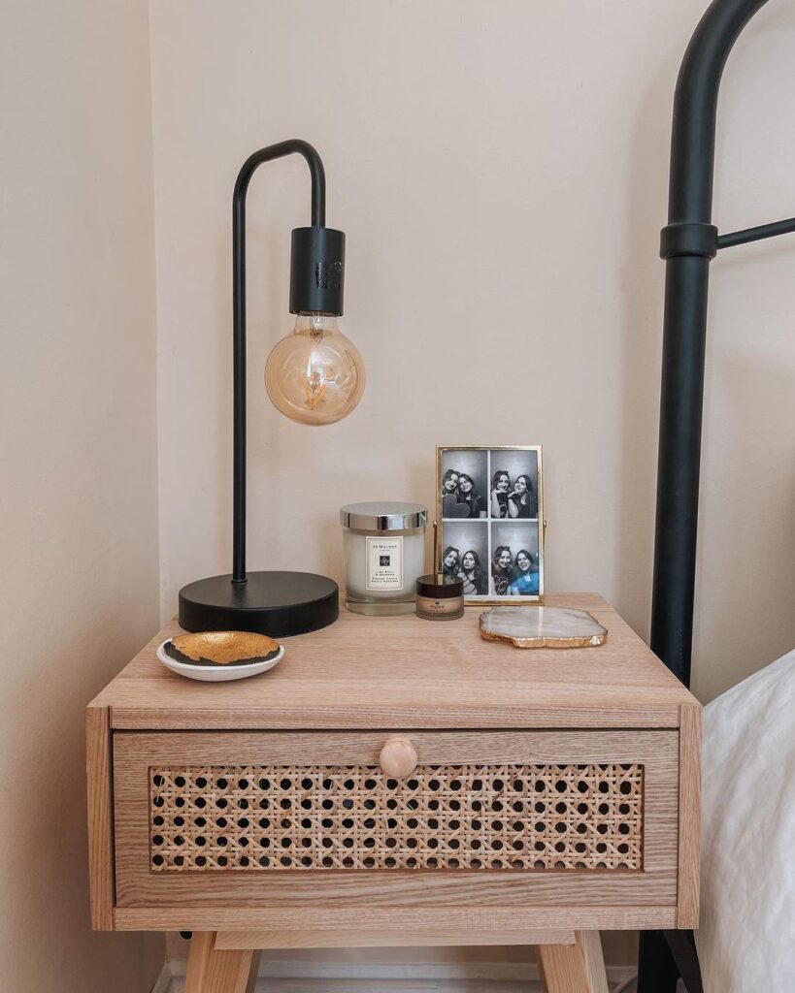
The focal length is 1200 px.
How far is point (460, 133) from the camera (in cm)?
111.0
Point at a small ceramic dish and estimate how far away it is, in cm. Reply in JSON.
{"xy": [219, 655], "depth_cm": 90.2}
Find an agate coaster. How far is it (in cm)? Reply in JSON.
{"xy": [542, 627], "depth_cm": 97.0}
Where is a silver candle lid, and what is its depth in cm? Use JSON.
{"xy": [383, 516], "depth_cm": 101.3}
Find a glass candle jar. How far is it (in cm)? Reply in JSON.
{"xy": [382, 555], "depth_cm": 102.6}
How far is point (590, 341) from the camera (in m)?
1.13
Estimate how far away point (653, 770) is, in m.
0.85
